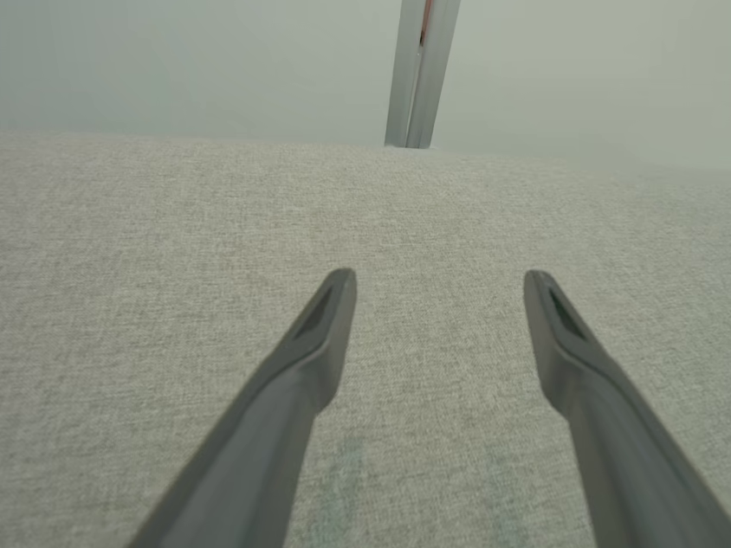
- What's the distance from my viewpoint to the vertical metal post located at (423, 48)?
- Its depth is about 57.3 centimetres.
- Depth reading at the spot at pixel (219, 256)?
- I'd say 20.3 centimetres.
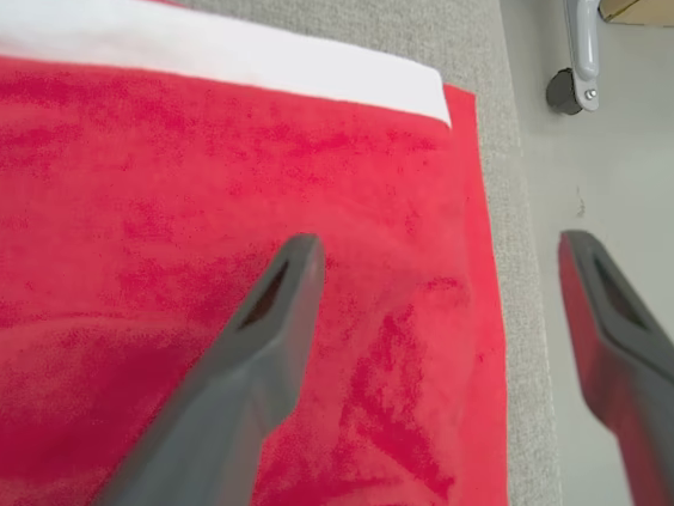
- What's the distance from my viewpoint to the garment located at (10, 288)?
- Its depth is about 13.6 centimetres.
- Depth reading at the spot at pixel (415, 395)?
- I'd say 17.7 centimetres.
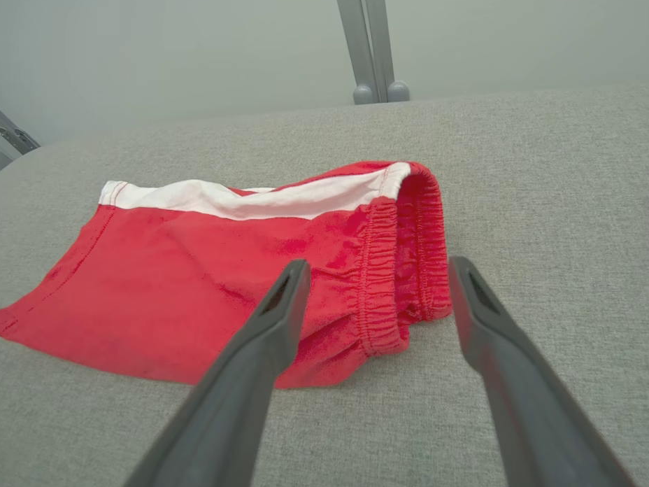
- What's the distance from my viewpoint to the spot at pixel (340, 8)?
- Its depth is about 55.9 centimetres.
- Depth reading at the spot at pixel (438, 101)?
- I'd say 36.1 centimetres.
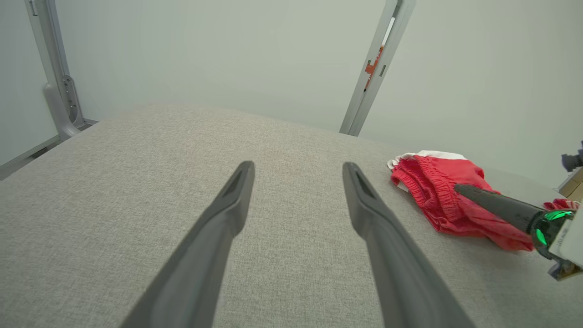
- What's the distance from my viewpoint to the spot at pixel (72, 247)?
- Its depth is about 17.7 centimetres.
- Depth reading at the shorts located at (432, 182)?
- I'd say 29.5 centimetres.
